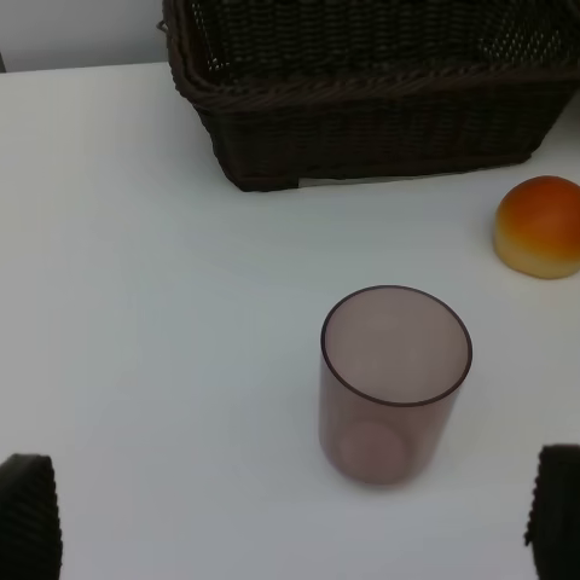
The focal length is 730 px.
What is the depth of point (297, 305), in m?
0.471
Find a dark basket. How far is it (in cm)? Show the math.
Location: (342, 90)
Edge pixels: (183, 95), (572, 95)
Size in pixels = 572 − 183 = 389 px
Actual size ≈ 25.3 cm
Distance from the camera = focal length × actual size ÷ size in pixels = 730 × 25.3 ÷ 389 = 47.5 cm
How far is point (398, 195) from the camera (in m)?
0.536
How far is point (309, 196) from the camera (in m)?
0.536
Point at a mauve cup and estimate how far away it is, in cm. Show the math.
Location: (395, 344)
Edge pixels: (393, 484), (398, 286)
Size in pixels = √((398 − 393)² + (484 − 286)²) = 198 px
Actual size ≈ 10.3 cm
Distance from the camera = focal length × actual size ÷ size in pixels = 730 × 10.3 ÷ 198 = 38.0 cm
